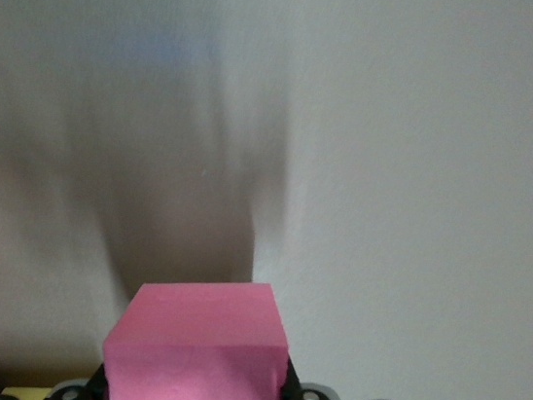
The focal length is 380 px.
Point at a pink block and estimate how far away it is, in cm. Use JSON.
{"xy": [196, 352], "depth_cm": 11.5}
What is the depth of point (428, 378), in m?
0.23
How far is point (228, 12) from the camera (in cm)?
15.7
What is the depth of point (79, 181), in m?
0.17
